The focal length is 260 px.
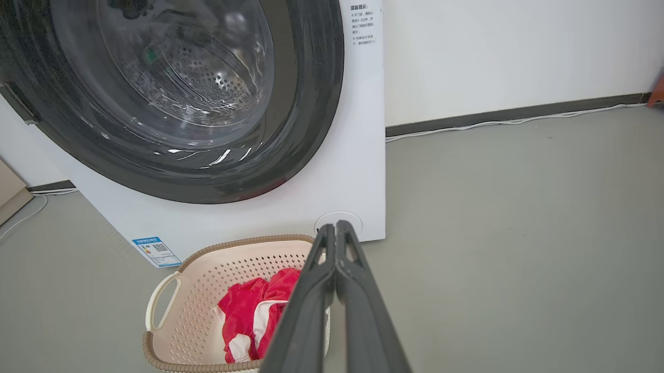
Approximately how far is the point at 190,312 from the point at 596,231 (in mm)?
837

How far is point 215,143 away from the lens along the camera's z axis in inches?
16.56

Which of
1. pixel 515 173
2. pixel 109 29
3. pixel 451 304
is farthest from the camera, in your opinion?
pixel 515 173

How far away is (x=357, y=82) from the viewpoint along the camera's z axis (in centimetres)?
36.8

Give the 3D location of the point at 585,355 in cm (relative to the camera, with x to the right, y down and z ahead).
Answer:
(38.2, 25.6, 35.3)

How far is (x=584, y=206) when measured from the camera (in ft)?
1.838

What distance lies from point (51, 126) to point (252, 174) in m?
0.309

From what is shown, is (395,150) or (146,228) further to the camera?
(395,150)

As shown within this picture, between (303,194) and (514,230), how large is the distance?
0.476m

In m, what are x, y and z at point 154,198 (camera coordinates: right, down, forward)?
(-0.336, 0.024, 0.474)

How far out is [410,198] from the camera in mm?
692

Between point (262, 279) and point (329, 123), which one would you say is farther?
point (262, 279)

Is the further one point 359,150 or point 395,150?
point 395,150

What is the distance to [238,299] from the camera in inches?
20.65

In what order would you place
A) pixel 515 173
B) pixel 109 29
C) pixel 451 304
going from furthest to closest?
pixel 515 173, pixel 451 304, pixel 109 29

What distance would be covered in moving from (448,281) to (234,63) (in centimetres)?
54.1

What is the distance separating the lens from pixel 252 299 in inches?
19.95

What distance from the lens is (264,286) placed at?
1.629 feet

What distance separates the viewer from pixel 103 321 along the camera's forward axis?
1.842ft

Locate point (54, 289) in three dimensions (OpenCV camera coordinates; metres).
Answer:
(-0.785, 0.295, 0.666)

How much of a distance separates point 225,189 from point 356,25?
12.91 inches

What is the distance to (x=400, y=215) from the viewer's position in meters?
0.649

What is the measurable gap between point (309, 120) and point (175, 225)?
1.203 ft
